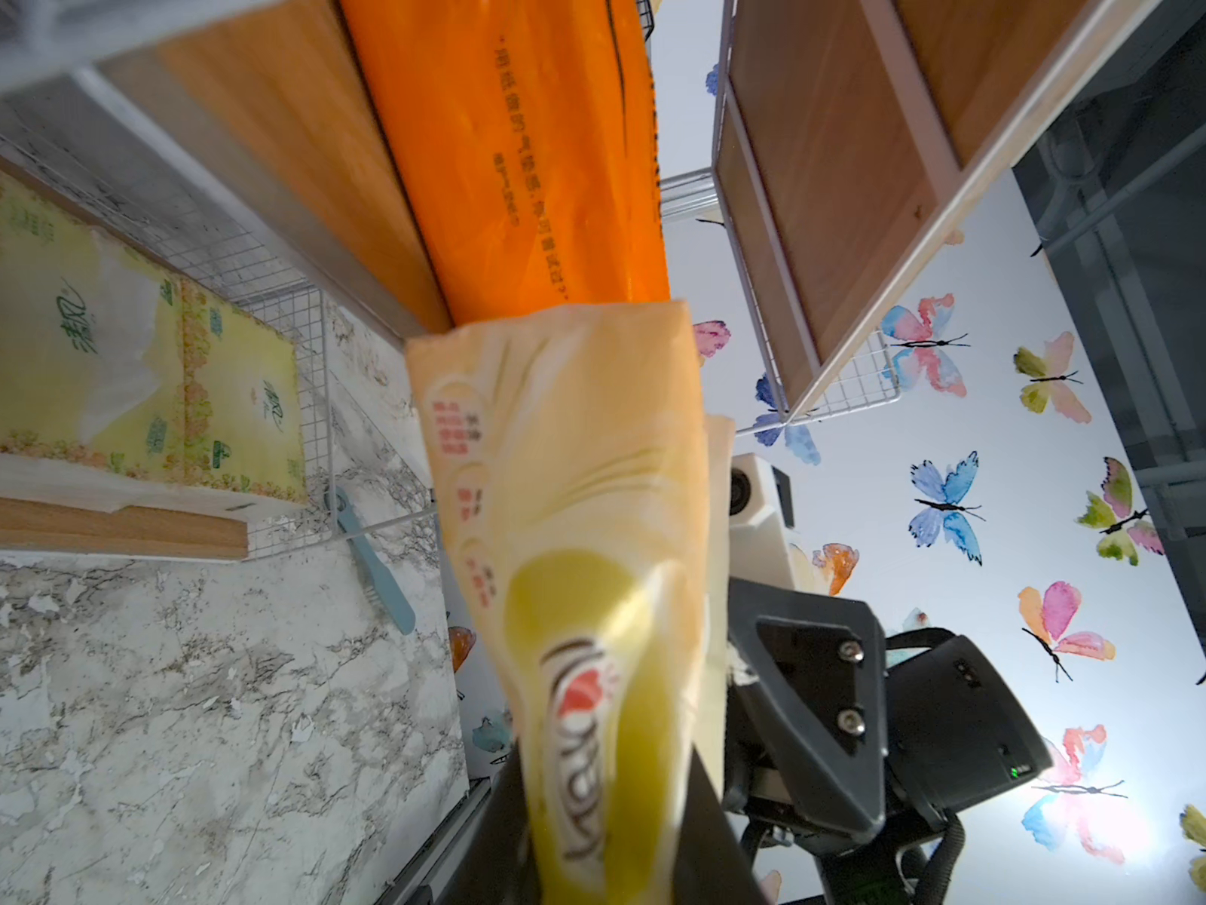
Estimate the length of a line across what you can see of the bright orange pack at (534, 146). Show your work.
Real size: about 8.1 cm
Opposite edges: (395, 162), (655, 133)
Apparent size = sqrt((655 - 395)^2 + (162 - 133)^2) = 262 px
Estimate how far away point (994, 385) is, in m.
0.707
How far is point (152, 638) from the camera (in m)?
0.298
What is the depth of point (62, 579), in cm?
25.8
